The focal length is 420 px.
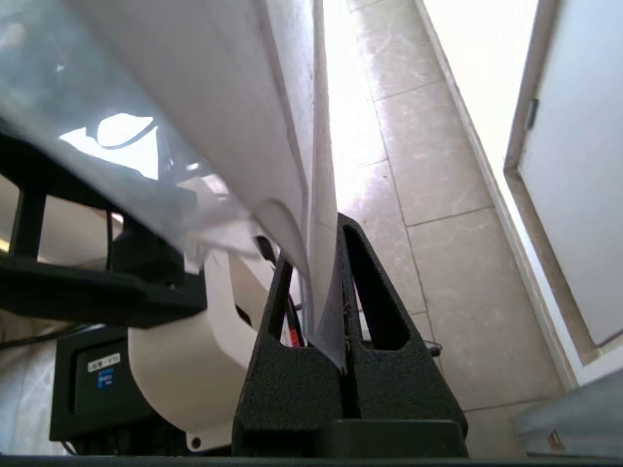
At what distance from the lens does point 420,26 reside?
5.881ft

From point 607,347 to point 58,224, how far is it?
1542 mm

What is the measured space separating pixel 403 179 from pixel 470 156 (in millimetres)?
232

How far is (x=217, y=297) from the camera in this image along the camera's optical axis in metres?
0.272

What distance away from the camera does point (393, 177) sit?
152.3cm

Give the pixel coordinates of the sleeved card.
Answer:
[287, 129]

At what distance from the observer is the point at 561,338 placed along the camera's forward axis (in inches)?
42.40

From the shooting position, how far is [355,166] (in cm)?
159.1

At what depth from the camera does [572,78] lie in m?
0.772

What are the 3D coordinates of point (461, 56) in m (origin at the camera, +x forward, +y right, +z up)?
(1.373, 0.474, 0.568)

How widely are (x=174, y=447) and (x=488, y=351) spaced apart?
976 mm

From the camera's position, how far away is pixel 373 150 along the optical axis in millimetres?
1600

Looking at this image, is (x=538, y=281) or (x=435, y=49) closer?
(x=538, y=281)

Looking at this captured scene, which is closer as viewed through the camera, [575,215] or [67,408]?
[67,408]

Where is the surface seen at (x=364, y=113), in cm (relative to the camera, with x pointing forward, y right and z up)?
(168.9, 20.4, 48.0)

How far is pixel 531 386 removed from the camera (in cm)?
112.9

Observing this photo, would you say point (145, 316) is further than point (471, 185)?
No

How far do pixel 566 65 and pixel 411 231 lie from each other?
2.330 feet
